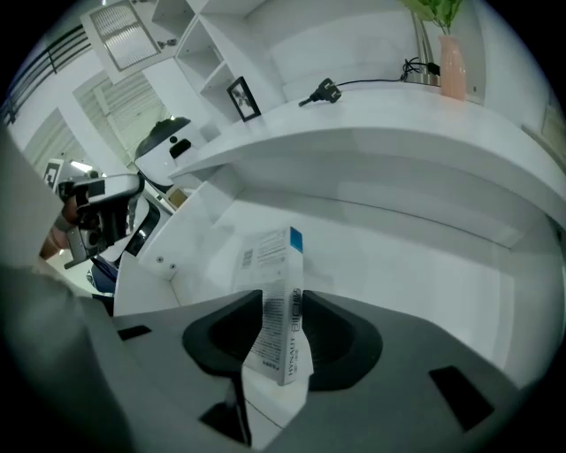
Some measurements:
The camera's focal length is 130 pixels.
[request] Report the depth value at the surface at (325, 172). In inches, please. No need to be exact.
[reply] 7
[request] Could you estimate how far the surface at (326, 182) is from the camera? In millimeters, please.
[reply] 178
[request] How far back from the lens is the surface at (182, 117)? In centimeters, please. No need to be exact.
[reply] 69
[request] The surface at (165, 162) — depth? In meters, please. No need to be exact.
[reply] 0.68
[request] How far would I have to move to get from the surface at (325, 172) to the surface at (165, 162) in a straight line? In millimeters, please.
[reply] 1043
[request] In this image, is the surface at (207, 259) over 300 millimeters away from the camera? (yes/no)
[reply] no
